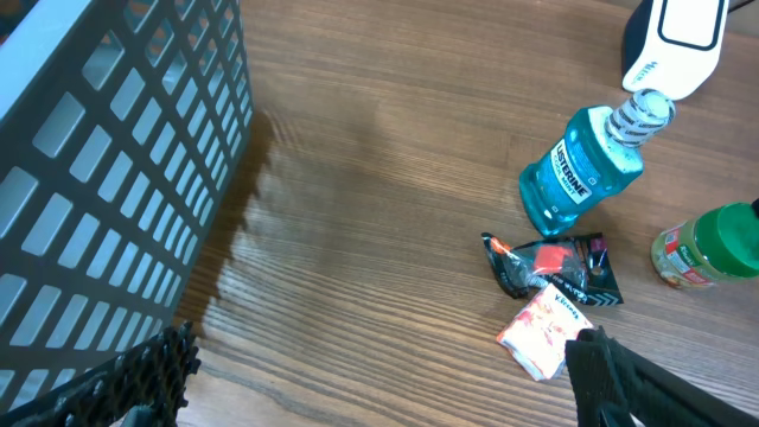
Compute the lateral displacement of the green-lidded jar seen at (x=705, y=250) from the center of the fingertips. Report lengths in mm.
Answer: right 297mm
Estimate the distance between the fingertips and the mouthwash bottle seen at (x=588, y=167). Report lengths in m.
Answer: ~0.291m
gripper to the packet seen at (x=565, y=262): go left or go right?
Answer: right
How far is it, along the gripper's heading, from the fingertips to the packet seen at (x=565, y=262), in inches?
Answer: ~9.7in
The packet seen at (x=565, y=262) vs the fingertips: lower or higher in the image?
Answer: higher
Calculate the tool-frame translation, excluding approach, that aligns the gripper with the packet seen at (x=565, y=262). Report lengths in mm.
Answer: right 181mm; down 135mm
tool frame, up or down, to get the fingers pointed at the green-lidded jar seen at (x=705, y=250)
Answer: down
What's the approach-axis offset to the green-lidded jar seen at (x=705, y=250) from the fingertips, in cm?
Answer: ~22.9cm
